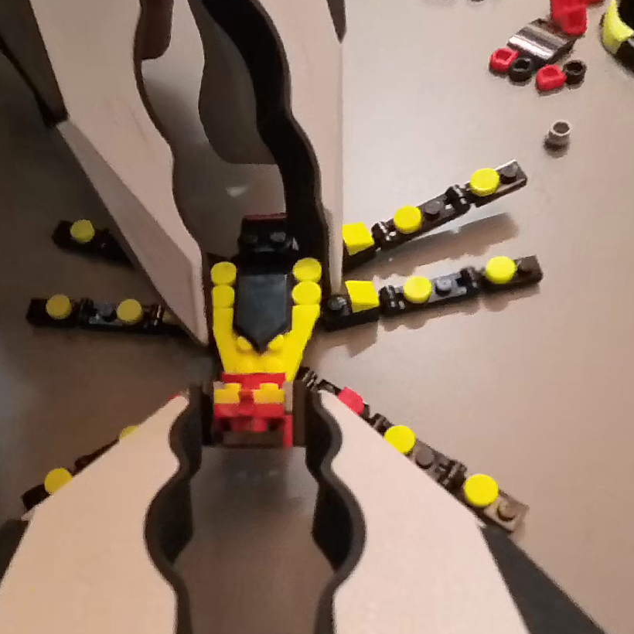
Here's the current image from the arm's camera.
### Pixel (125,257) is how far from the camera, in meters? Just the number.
0.21

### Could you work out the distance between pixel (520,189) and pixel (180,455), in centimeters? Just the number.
16

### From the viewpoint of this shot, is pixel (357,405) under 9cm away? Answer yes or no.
No.

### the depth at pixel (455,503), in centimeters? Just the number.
10

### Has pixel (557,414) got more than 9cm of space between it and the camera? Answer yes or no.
Yes.

